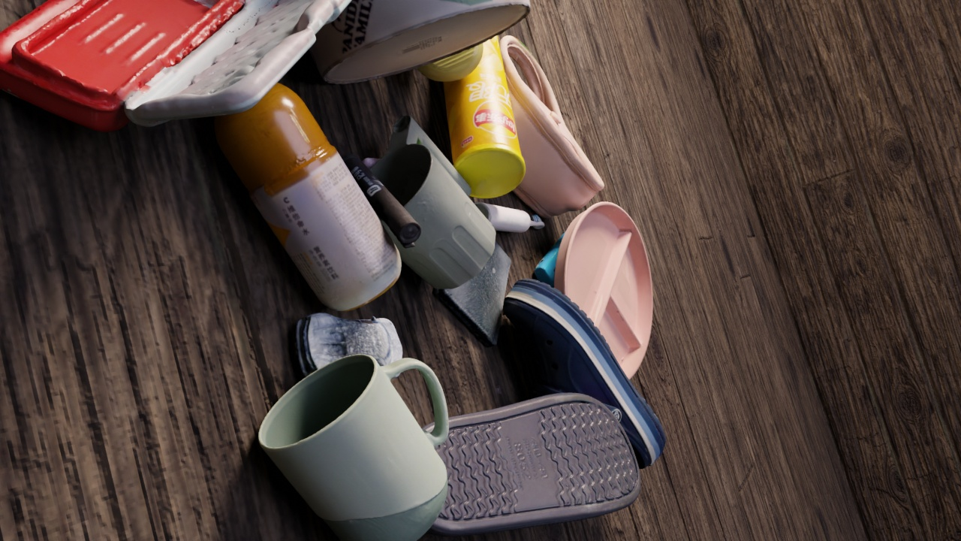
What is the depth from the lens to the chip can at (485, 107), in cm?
72.1
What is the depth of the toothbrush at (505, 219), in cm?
76.9
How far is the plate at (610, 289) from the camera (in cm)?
86.0
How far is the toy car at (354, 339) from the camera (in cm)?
50.6
